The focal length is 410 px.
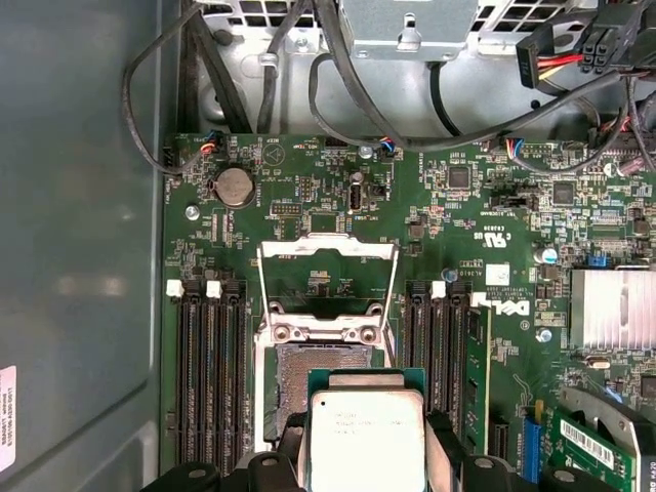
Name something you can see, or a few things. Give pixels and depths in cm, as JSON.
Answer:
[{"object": "cpu cover", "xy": [326, 269], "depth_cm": 22.2}, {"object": "finned silver heatsink", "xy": [612, 306], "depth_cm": 21.1}, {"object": "round coin battery", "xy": [235, 186], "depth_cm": 21.6}]

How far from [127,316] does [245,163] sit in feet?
0.32

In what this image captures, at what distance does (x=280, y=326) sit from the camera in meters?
0.21

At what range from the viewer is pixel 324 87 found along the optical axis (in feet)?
0.77

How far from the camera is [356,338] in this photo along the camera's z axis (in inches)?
8.56

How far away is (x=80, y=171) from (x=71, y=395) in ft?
0.27

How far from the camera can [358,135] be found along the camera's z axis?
227 millimetres

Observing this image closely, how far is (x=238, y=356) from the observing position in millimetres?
219

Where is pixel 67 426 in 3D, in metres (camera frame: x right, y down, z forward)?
(-0.095, 0.064, 0.147)

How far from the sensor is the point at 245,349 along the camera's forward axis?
0.22 metres

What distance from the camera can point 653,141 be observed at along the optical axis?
217mm

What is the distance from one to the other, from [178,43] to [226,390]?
19.8cm

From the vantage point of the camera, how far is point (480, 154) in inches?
8.72

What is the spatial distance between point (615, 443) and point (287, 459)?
14.4 cm

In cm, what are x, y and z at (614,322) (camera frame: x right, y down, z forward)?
(15.1, 3.7, 21.1)

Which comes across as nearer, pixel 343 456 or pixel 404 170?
pixel 343 456

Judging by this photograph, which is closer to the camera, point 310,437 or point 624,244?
point 310,437

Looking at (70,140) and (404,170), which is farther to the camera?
(404,170)
